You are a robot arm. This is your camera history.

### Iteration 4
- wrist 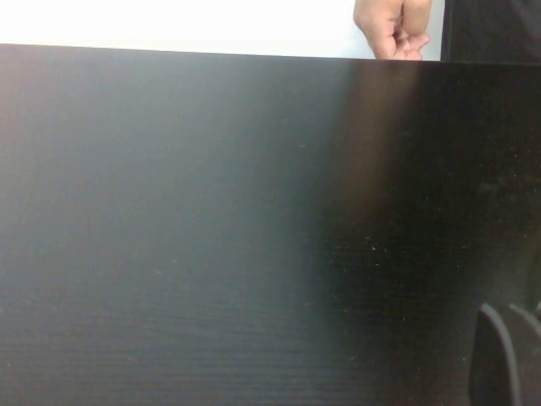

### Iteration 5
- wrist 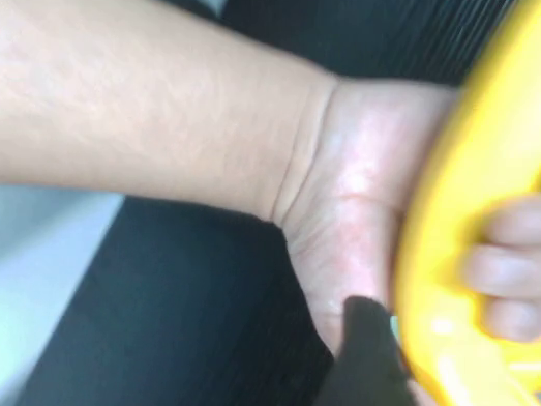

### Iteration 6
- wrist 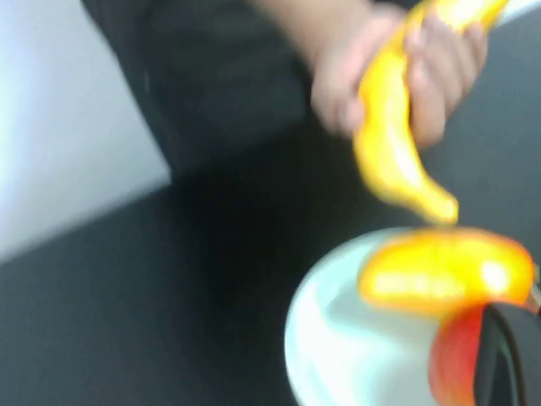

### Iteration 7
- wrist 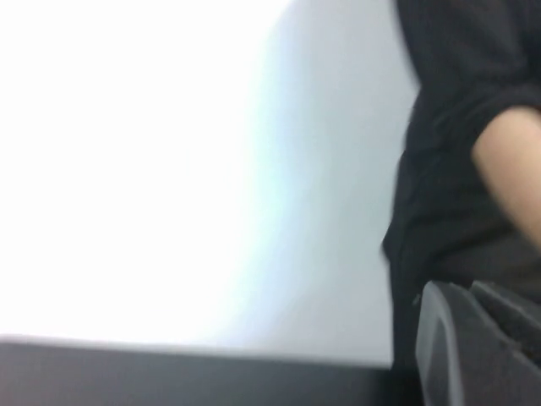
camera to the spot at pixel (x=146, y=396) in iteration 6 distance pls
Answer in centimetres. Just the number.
48.3
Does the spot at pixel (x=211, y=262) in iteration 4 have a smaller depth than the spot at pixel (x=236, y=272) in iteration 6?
Yes
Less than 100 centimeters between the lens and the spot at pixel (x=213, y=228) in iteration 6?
Yes
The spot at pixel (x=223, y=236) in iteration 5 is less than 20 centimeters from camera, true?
No
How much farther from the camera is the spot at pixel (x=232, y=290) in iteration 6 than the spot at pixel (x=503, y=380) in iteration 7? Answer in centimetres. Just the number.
46.7
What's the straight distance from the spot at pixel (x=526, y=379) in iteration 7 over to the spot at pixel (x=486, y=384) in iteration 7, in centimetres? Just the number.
0.6
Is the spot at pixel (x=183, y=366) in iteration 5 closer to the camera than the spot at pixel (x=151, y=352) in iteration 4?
No
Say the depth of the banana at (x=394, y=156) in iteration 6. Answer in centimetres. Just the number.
36.4
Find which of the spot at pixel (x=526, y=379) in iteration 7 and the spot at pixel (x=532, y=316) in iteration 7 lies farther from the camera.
spot at pixel (x=532, y=316) in iteration 7
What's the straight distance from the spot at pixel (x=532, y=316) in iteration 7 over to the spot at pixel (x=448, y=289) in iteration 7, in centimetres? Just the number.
1.7
